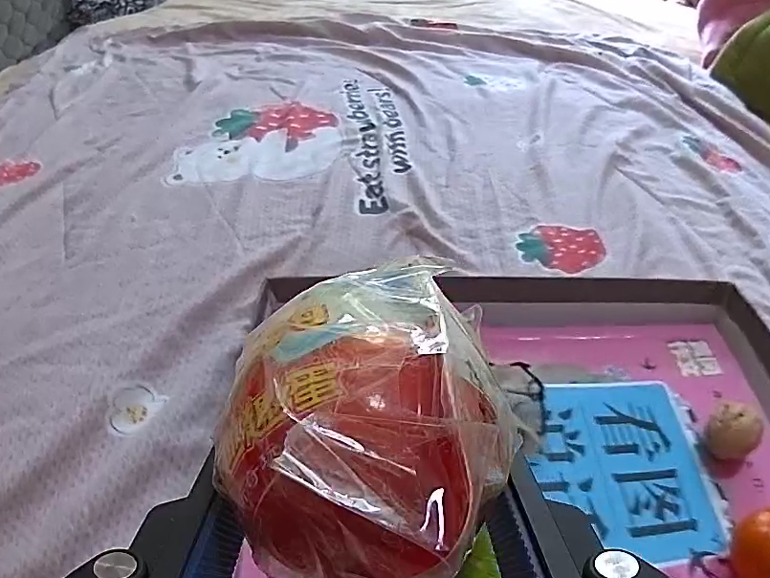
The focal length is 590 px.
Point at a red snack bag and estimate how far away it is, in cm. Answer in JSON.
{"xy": [368, 431], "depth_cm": 8.1}
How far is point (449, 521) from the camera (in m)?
0.077
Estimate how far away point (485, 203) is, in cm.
45.9
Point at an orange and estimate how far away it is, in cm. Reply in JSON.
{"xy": [766, 552], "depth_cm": 19.5}
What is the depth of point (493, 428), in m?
0.088
